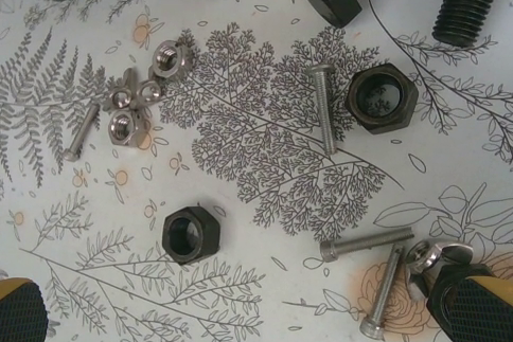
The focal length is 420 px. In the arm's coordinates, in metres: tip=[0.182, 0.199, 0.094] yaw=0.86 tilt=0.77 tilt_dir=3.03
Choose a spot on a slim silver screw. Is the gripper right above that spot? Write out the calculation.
Slim silver screw: pixel (371, 328)
Going straight down, the gripper lands at: (350, 261)
Offset right in the image ≈ 0.009 m
Offset up in the image ≈ -0.023 m
Image right, in the arm's axes = (cos(yaw), sin(yaw)) = (cos(0.86), sin(0.86)) = (0.652, 0.758)
Image up, in the arm's axes = (-sin(yaw), cos(yaw)) = (-0.758, 0.652)
Move = offset right * image right + offset up * image up = 0.009 * (0.652, 0.758) + (-0.023) * (-0.758, 0.652) = (0.023, -0.008) m
Target = tip + move = (0.182, 0.199) + (0.023, -0.008) = (0.205, 0.191) m
Length of the move = sqrt(0.023^2 + (-0.008)^2) = 0.024 m
Lined up (within 0.02 m)? 0.024 >= 0.02, so no
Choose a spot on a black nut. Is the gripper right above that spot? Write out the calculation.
Black nut: pixel (190, 240)
Going straight down, the gripper lands at: (350, 261)
Offset right in the image ≈ -0.075 m
Offset up in the image ≈ 0.006 m
Image right, in the arm's axes = (cos(yaw), sin(yaw)) = (cos(0.86), sin(0.86)) = (0.652, 0.758)
Image up, in the arm's axes = (-sin(yaw), cos(yaw)) = (-0.758, 0.652)
Move = offset right * image right + offset up * image up = -0.075 * (0.652, 0.758) + 0.006 * (-0.758, 0.652) = (-0.053, -0.053) m
Target = tip + move = (0.182, 0.199) + (-0.053, -0.053) = (0.129, 0.146) m
Length of the move = sqrt((-0.053)^2 + (-0.053)^2) = 0.075 m
Lined up (within 0.02 m)? 0.075 >= 0.02, so no
